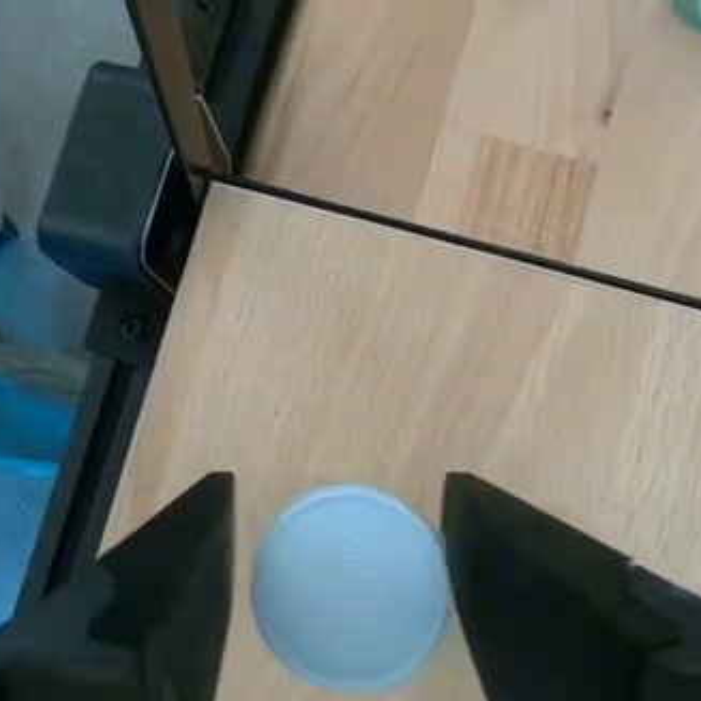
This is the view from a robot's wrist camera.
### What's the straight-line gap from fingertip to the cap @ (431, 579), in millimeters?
23 mm

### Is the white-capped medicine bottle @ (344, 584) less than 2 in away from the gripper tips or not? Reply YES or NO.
YES

